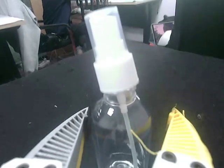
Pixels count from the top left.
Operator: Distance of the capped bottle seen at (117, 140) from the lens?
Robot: 4.2 inches
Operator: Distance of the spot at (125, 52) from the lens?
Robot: 3.5 inches
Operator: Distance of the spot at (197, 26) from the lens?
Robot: 20.0 inches
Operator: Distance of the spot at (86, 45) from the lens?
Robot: 71.0 inches
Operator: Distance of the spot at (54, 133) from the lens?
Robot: 3.7 inches
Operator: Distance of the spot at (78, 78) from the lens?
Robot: 12.7 inches
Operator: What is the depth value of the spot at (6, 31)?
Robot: 42.1 inches
